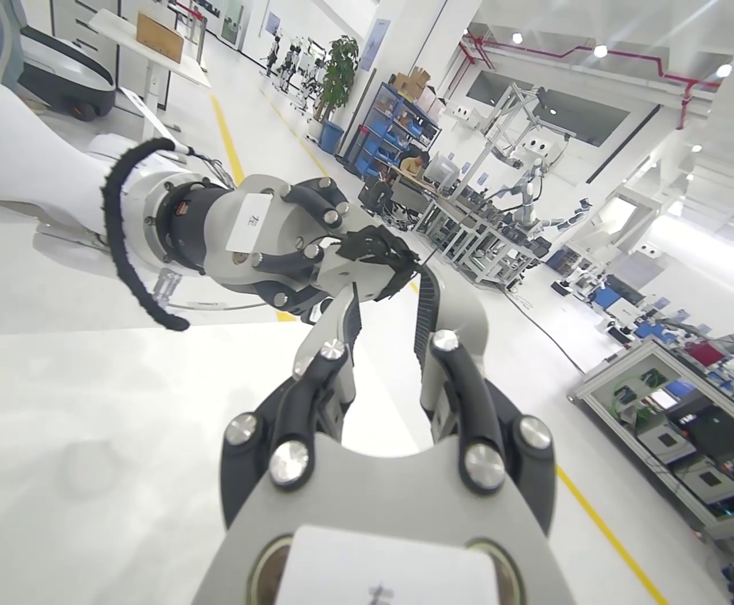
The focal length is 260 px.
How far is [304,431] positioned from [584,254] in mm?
7180

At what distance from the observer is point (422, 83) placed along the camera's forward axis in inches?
177.63

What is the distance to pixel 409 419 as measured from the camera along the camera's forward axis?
1374 mm

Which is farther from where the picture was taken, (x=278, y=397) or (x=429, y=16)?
(x=429, y=16)

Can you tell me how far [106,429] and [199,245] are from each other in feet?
1.048

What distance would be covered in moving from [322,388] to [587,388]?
3.374 m

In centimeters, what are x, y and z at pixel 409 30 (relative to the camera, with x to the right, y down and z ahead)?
(34.4, -424.3, 428.7)

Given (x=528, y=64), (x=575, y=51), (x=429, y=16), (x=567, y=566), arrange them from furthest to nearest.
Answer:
(x=528, y=64)
(x=575, y=51)
(x=429, y=16)
(x=567, y=566)

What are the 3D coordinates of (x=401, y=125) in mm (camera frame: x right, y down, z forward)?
(232, -2920, 4725)

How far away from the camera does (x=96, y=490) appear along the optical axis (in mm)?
260

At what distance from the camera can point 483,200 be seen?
14.402 ft

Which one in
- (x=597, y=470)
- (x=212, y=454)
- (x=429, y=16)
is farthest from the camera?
(x=429, y=16)

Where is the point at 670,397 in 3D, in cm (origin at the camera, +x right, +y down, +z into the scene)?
(268.5, 110.2, 243.9)

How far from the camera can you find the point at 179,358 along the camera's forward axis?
397mm

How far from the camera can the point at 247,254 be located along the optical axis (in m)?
0.147

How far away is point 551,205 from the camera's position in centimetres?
551.3

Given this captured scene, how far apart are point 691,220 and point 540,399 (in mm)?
5628

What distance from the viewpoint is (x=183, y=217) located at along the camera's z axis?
158 millimetres

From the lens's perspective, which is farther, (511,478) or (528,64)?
(528,64)

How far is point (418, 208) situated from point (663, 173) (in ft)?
15.860

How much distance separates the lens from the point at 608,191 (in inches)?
197.48

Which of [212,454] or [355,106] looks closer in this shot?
[212,454]

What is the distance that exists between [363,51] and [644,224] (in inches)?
250.13
